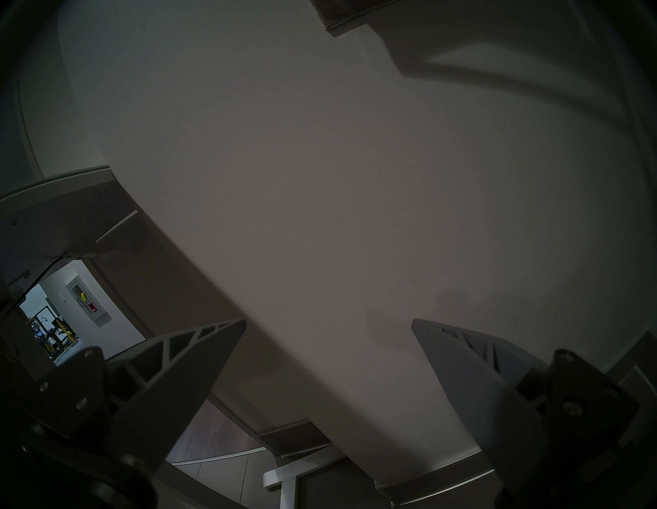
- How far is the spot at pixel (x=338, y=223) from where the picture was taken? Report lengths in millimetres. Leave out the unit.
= 286
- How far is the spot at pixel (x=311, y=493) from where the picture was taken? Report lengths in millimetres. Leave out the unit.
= 725
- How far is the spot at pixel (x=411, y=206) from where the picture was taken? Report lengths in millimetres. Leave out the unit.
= 281
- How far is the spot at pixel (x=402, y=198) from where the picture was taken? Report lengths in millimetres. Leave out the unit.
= 277
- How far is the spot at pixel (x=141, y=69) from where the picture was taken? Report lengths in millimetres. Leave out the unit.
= 211
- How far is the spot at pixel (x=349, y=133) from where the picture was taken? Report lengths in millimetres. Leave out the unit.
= 250
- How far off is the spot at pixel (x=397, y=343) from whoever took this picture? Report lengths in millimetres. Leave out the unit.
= 358
